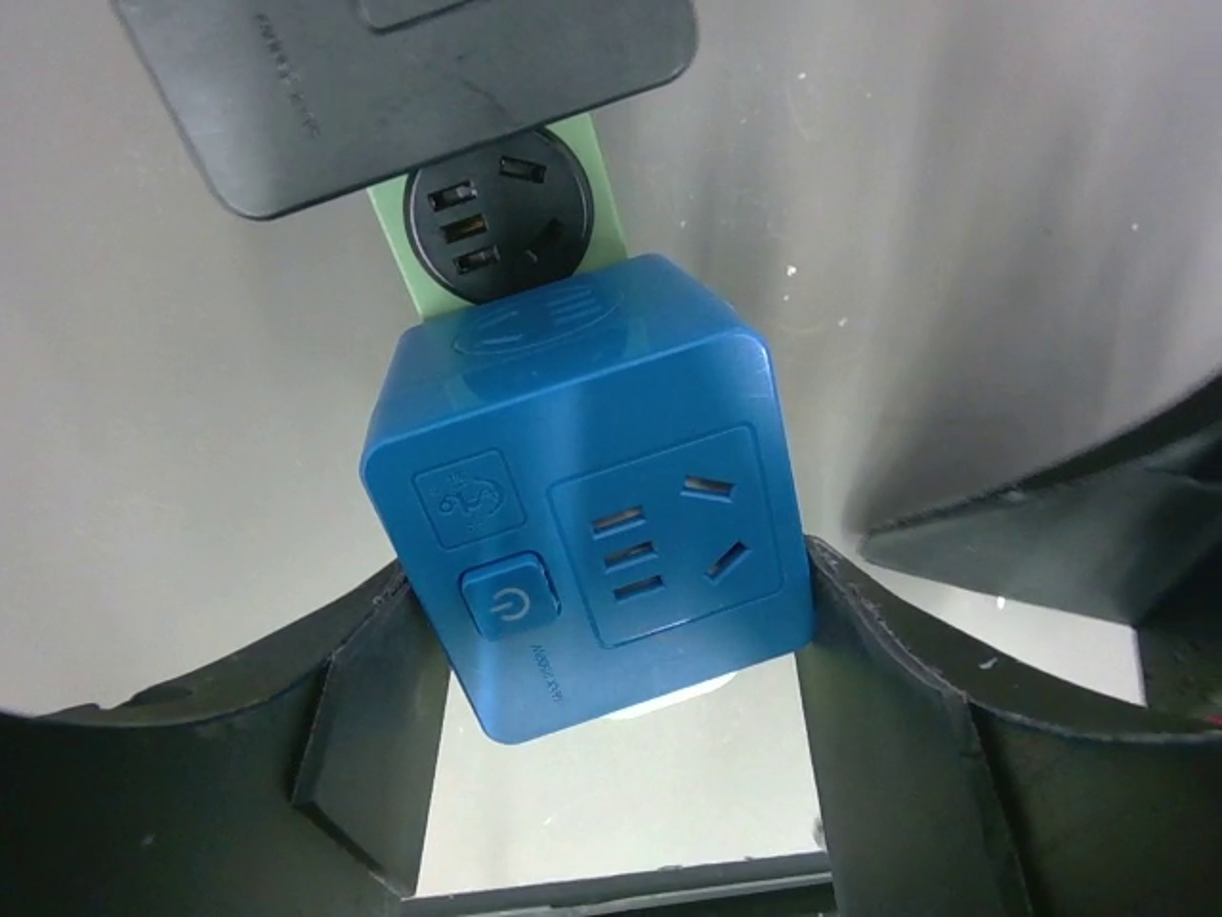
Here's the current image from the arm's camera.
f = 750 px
Q1. When you look at this photo, can you tell me which of the two, the plug or the green socket, is positioned farther away from the camera that took it?
A) the plug B) the green socket
A1. B) the green socket

Q2. Quick check: width of the plug?
A) 4cm B) 6cm
A2. B) 6cm

Q3. How far do you reckon the plug seen at (583, 497) is from the green socket seen at (493, 211)?
A) 6cm B) 3cm C) 2cm
A3. A) 6cm

